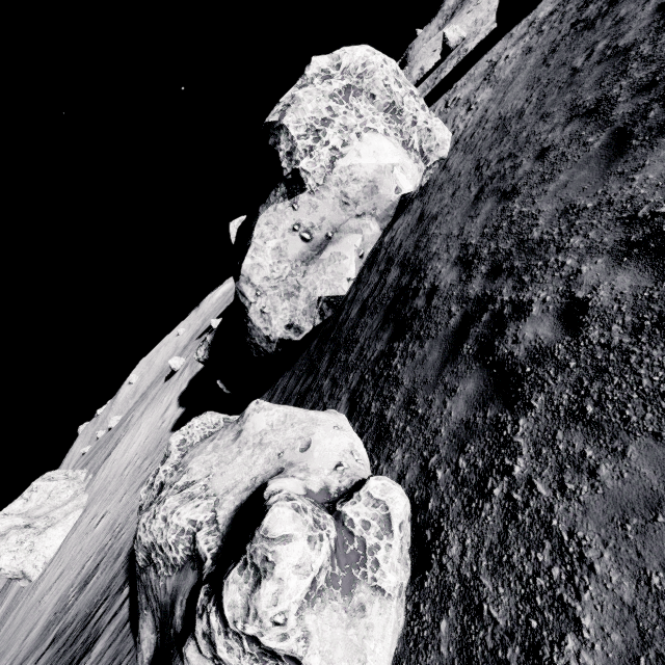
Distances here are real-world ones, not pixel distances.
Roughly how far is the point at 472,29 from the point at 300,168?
36.3m

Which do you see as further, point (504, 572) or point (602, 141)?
point (602, 141)

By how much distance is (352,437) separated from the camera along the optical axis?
5242mm

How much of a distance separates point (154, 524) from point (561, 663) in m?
4.86

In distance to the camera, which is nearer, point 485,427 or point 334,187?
point 485,427

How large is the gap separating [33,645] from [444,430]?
31.4 meters

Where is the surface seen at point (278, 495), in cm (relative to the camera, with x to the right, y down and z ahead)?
(-51, 154, 315)

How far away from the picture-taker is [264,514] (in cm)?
299

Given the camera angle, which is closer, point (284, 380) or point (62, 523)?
point (284, 380)

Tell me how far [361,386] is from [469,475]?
4443mm

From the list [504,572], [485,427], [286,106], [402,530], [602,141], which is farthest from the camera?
[286,106]

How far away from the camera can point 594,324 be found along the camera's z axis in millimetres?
3689

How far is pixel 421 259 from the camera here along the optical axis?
10273mm

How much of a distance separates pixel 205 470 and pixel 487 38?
35.9 meters

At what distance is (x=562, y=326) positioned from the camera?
13.3 ft

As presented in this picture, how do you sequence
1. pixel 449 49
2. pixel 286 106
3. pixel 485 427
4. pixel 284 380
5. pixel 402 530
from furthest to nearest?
pixel 449 49
pixel 284 380
pixel 286 106
pixel 485 427
pixel 402 530

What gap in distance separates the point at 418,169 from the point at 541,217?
10.6m

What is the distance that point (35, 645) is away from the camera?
20.3 meters

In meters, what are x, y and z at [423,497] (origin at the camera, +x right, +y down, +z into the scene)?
(1.13, 2.05, 4.15)

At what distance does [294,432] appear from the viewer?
5.33 m

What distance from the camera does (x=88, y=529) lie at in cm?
3048

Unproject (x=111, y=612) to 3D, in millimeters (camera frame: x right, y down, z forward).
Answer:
(-9992, 12672, 15047)

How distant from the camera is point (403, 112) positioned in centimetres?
1453
